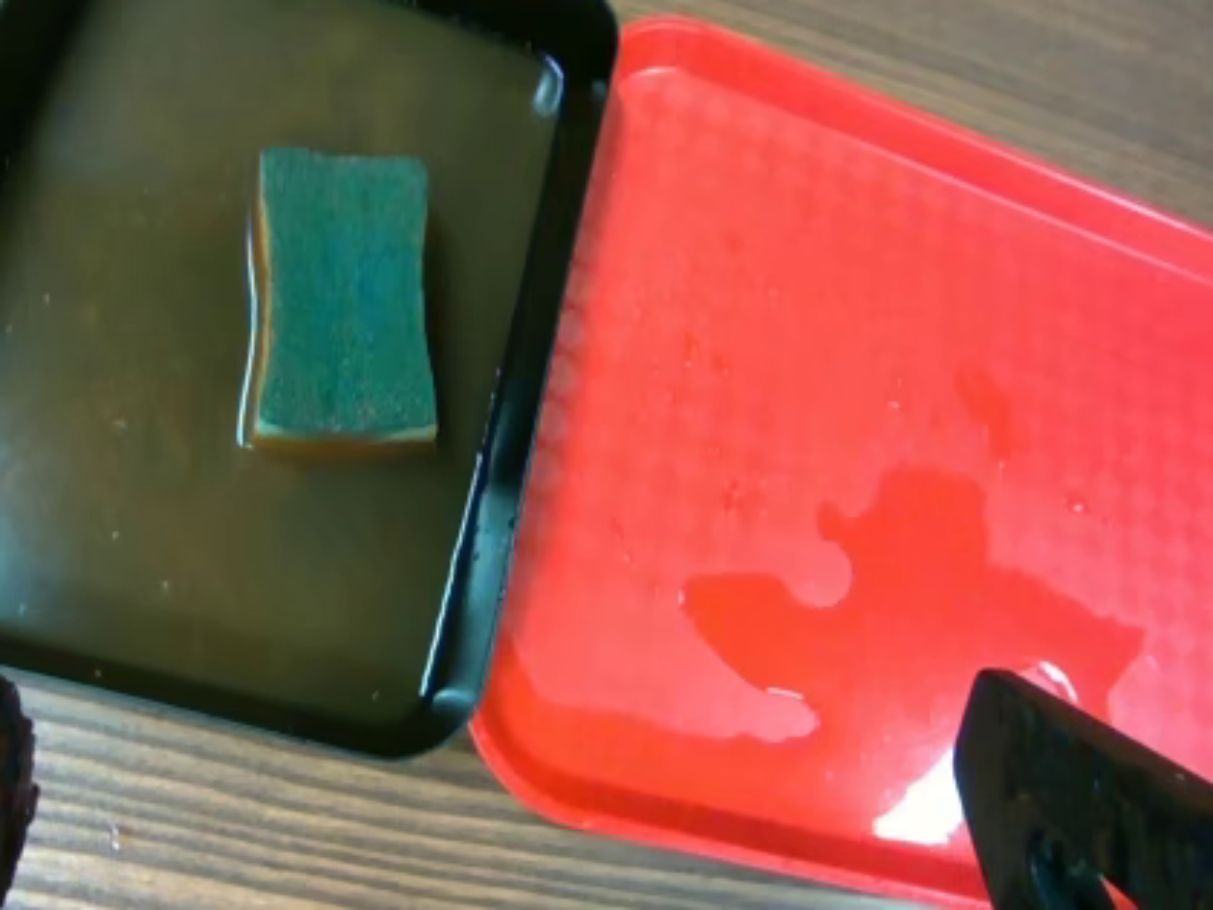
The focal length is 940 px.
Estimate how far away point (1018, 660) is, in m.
0.34
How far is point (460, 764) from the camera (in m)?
0.28
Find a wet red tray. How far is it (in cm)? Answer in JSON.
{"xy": [968, 429], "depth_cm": 36.9}
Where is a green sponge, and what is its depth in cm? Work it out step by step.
Pixel: (339, 371)
Edge pixels: (340, 157), (340, 446)
Apparent size = 446 − 157 = 289 px
True size ≈ 9.2 cm
Depth = focal length × true size ÷ apparent size = 940 × 9.2 ÷ 289 = 29.9 cm
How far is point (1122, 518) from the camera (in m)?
0.38
